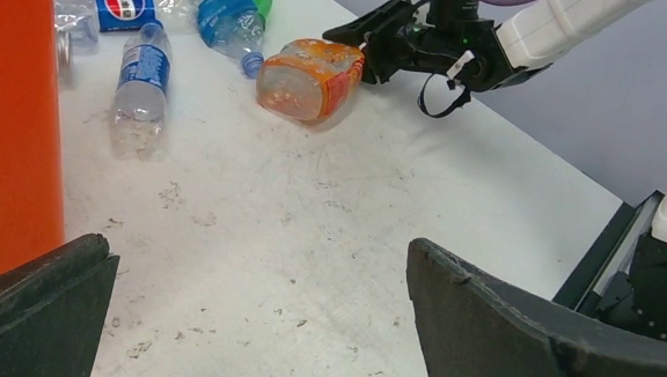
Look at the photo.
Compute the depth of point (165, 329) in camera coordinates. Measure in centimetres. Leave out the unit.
42.4

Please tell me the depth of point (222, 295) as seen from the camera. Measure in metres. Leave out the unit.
0.464

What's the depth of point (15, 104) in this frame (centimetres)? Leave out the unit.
26.8

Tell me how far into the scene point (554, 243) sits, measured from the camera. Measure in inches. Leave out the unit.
25.8

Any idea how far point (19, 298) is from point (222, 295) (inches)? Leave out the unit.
15.2

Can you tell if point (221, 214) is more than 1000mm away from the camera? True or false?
False.

